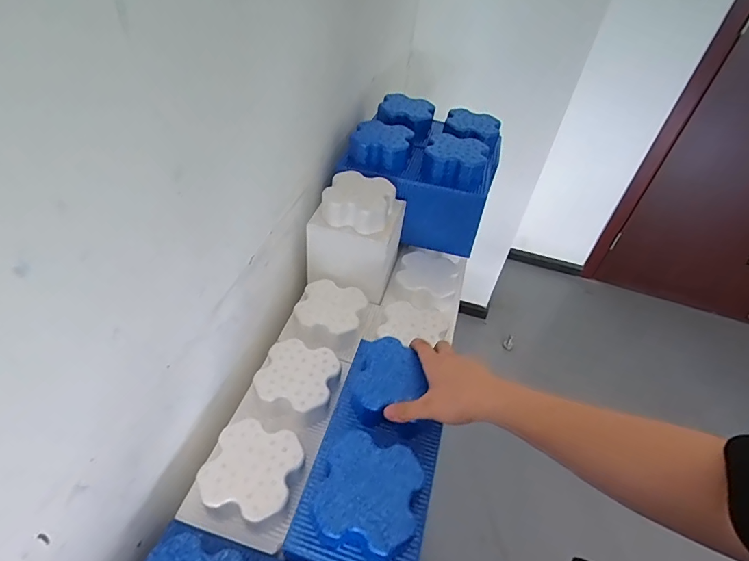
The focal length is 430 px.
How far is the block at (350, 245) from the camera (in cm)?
81.2
